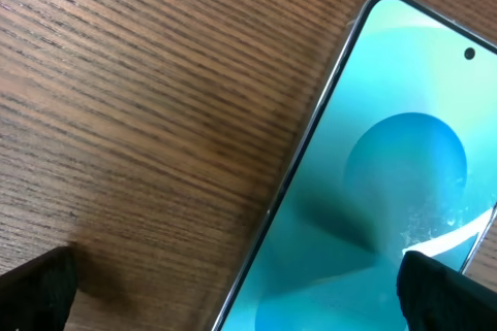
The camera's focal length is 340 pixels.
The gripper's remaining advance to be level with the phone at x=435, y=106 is 23 millimetres.
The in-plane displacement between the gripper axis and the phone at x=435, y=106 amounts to 58 millimetres to the right and 40 millimetres up.
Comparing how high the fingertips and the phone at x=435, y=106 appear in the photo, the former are lower.
